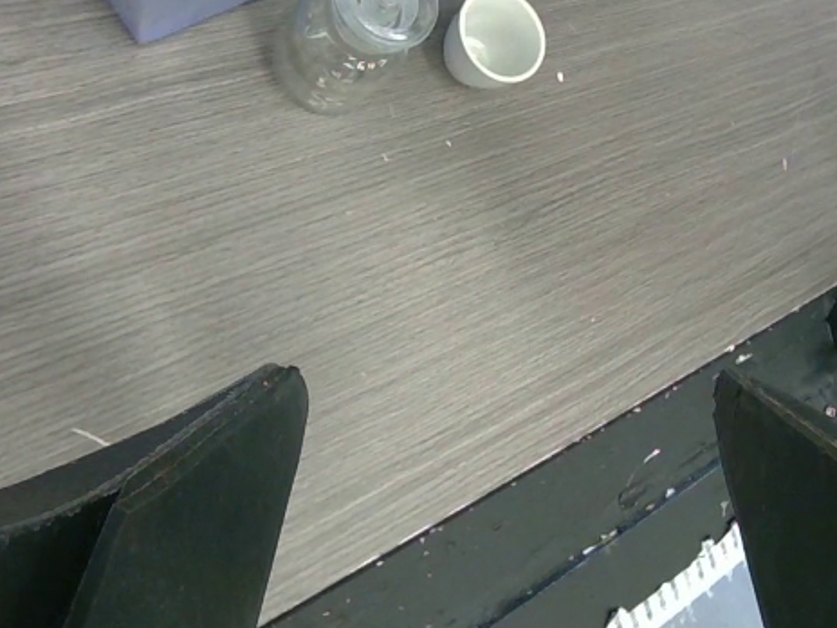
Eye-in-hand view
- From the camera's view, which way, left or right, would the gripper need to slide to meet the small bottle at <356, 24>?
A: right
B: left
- B
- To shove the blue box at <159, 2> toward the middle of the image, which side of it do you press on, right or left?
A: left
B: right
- A
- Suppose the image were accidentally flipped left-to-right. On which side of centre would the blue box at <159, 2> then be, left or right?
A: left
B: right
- B
